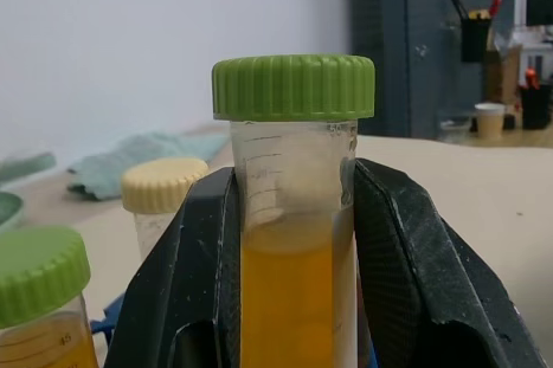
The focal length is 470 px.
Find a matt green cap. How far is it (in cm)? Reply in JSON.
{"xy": [287, 86], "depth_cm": 7.8}
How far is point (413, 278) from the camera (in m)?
0.061
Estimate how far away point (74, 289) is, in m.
0.120
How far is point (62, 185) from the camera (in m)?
0.591
